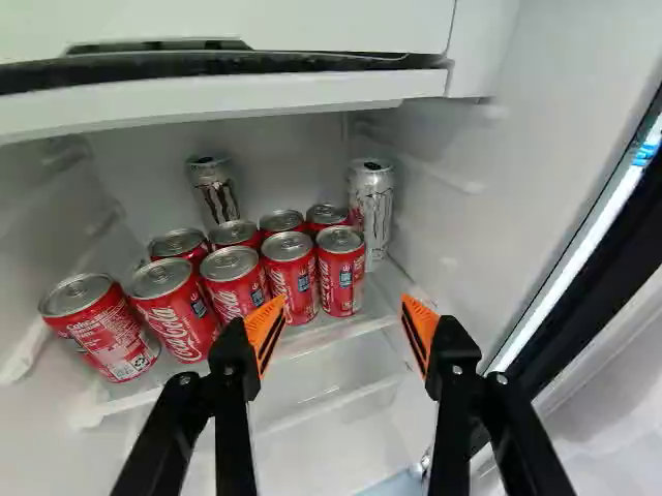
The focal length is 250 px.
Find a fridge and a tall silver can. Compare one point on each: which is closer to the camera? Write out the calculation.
Fridge: at (507, 165), depth ≈ 19.4 cm
Tall silver can: at (370, 181), depth ≈ 30.0 cm
Comparison: 19.4 < 30.0
Closer to the camera: fridge
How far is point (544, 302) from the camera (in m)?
0.21
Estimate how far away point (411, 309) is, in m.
0.17
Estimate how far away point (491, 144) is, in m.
0.20
